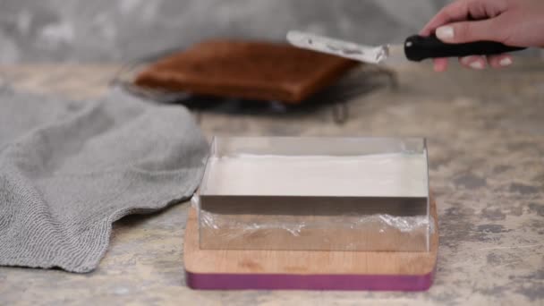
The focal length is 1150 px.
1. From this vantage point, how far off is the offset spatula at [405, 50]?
43.5in.
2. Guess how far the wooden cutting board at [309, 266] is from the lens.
38.3in.
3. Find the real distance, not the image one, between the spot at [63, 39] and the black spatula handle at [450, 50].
30.1in.
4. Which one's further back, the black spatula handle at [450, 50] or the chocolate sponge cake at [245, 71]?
The chocolate sponge cake.
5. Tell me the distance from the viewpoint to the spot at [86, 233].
41.6in.
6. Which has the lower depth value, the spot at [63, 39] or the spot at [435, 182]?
The spot at [435, 182].
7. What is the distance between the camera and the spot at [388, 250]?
38.8in.
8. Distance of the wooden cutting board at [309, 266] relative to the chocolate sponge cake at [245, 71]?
19.7in.
